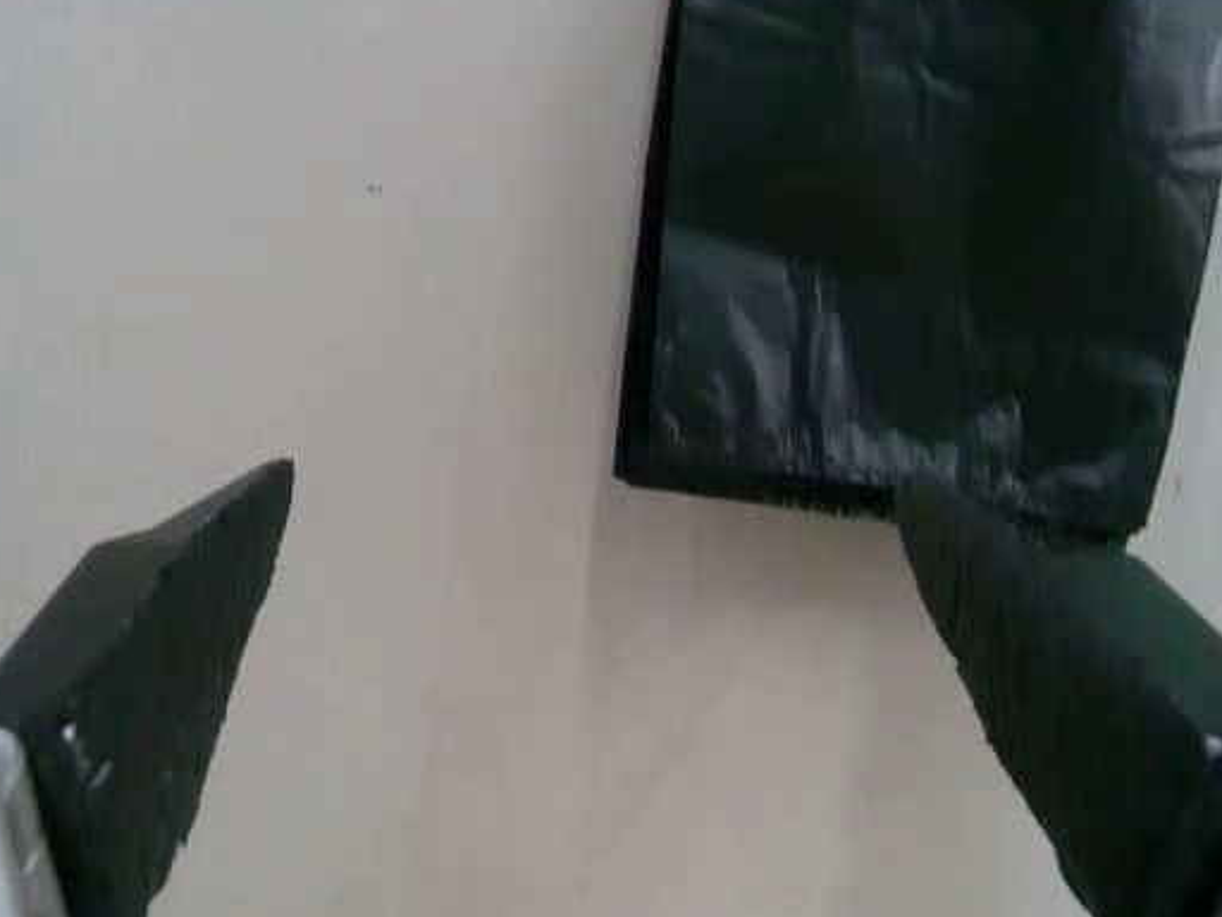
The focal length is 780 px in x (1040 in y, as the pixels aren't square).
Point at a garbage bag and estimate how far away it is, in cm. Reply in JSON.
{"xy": [941, 132], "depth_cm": 37.7}
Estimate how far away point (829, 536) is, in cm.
46.4
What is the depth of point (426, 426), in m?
0.438
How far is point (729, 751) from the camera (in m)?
0.483
